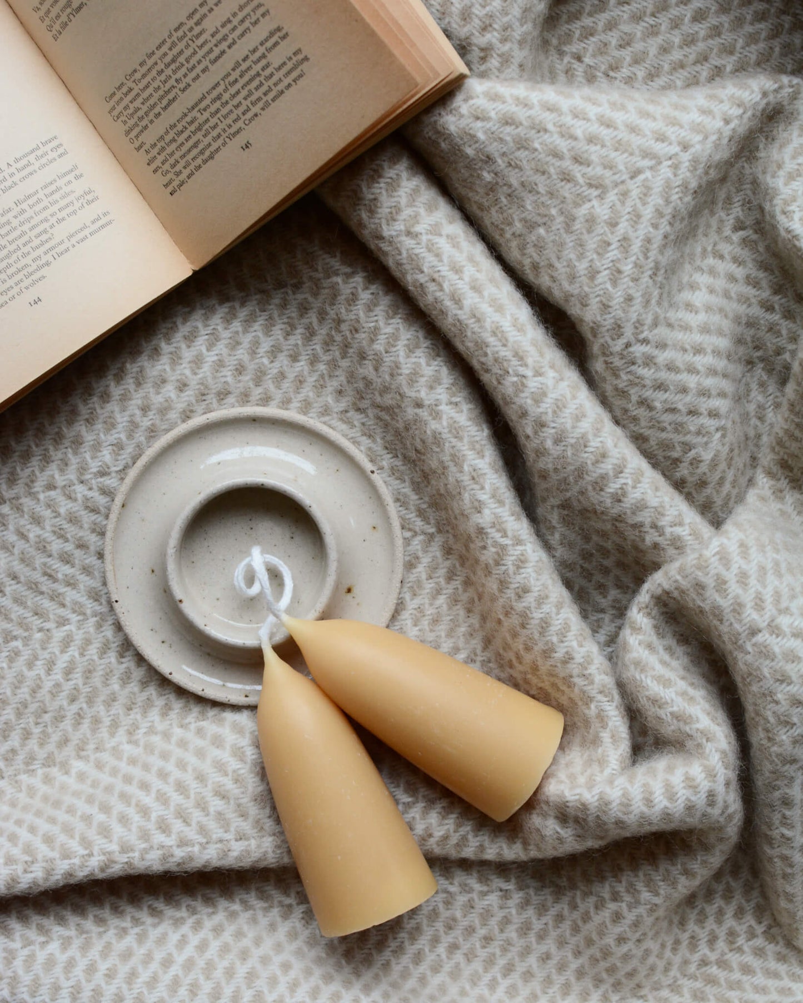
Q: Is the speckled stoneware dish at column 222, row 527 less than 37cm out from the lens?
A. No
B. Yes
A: A. No
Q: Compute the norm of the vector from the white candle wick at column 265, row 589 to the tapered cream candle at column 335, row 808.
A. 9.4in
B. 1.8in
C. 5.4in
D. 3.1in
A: D. 3.1in
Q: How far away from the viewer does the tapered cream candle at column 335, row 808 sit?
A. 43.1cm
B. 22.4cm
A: A. 43.1cm
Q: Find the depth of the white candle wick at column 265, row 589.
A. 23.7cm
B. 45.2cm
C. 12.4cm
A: B. 45.2cm
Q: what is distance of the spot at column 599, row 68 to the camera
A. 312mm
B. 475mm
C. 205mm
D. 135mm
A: B. 475mm
